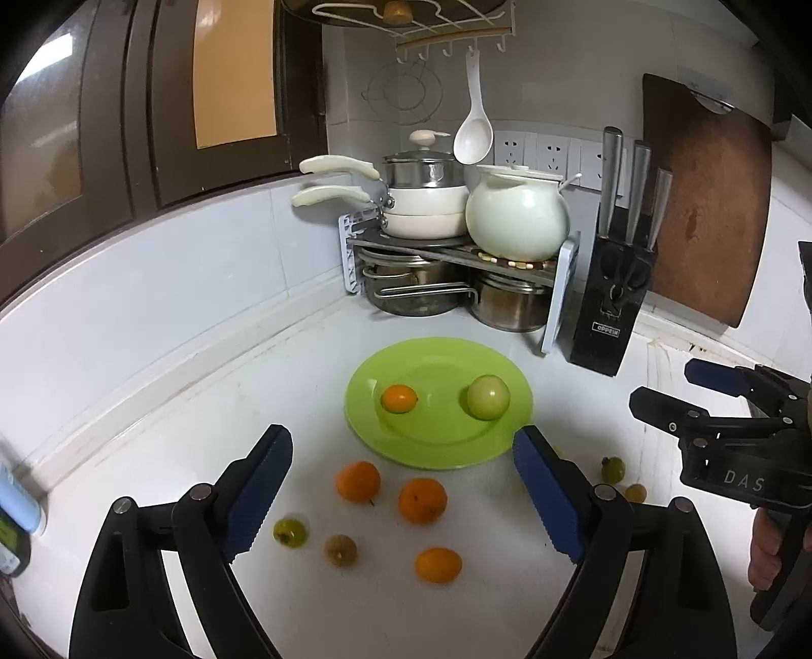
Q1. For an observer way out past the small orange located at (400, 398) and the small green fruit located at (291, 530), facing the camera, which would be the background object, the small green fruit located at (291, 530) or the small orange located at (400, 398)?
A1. the small green fruit

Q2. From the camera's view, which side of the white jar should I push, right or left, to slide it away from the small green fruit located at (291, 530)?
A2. left

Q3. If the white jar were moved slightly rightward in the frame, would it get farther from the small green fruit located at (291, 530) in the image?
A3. yes

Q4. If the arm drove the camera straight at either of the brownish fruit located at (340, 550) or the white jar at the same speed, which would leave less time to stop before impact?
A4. the brownish fruit

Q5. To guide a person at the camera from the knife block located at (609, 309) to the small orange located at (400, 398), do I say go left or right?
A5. left

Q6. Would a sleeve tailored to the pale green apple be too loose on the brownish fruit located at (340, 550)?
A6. yes

